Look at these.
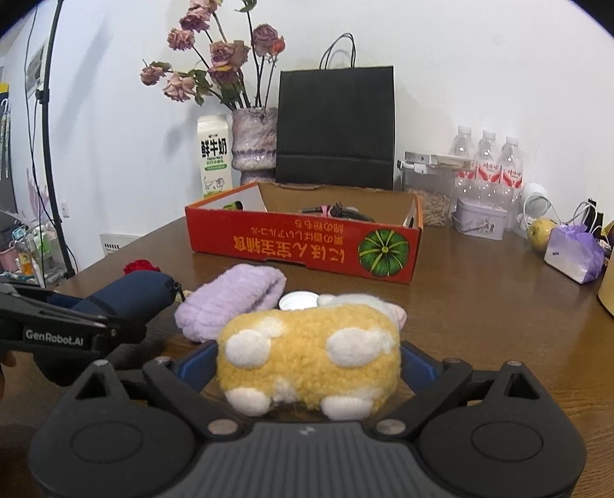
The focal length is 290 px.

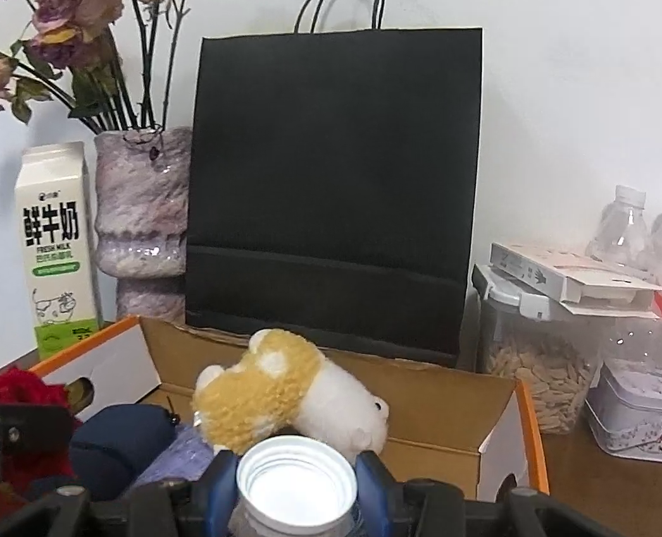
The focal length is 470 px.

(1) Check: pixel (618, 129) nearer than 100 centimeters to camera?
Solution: Yes
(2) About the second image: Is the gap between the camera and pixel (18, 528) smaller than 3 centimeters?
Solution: No
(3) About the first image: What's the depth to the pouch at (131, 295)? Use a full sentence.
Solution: The camera is separated from the pouch at (131, 295) by 18.9 centimeters.
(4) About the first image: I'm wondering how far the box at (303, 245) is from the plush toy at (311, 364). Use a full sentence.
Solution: distance from the plush toy at (311, 364) to the box at (303, 245) is roughly 24.8 centimeters
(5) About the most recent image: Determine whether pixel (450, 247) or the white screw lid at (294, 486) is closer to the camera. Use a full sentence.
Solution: Between pixel (450, 247) and the white screw lid at (294, 486), the one more in the foreground is the white screw lid at (294, 486).
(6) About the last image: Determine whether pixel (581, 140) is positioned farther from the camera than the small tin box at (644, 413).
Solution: Yes
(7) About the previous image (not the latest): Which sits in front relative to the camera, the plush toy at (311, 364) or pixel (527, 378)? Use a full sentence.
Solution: Looking at the plush toy at (311, 364) and pixel (527, 378), the camera sits closer to pixel (527, 378).
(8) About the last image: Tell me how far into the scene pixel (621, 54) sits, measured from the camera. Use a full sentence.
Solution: Seen from the camera, pixel (621, 54) lies at a depth of 38.2 centimeters.
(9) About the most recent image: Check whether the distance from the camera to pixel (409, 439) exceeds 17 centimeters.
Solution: Yes
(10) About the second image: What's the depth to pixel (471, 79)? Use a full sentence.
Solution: The scene depth at pixel (471, 79) is 32.0 centimeters.
